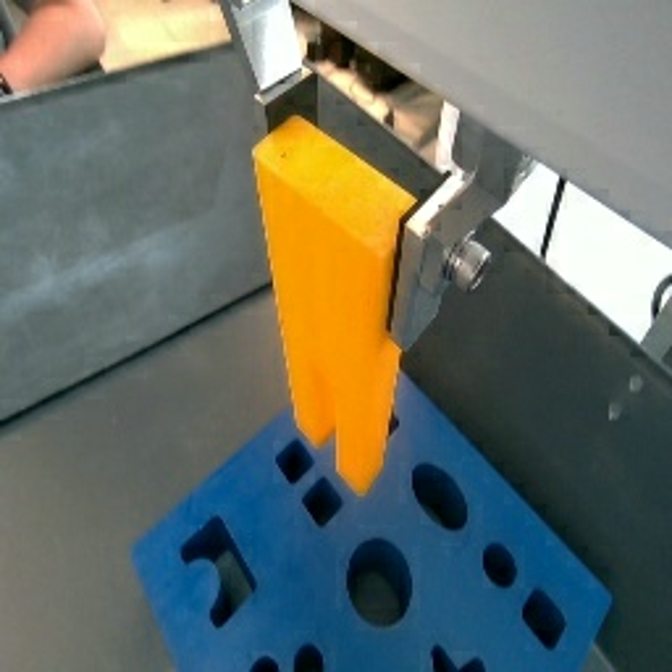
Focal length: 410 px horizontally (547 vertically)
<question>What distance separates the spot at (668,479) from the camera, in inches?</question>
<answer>The spot at (668,479) appears at a camera distance of 9.8 inches.</answer>
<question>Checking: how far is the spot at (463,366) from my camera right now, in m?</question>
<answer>The spot at (463,366) sits 0.357 metres from the camera.</answer>
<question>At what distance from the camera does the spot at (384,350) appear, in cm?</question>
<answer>The spot at (384,350) lies at roughly 14.8 centimetres from the camera.</answer>
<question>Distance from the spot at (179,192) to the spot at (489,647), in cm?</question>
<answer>The spot at (489,647) and the spot at (179,192) are 41.7 centimetres apart.</answer>
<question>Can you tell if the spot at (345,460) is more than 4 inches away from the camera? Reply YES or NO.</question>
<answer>YES</answer>
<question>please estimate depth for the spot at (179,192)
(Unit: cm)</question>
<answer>Along the camera's viewing axis, the spot at (179,192) is 44.4 centimetres out.</answer>
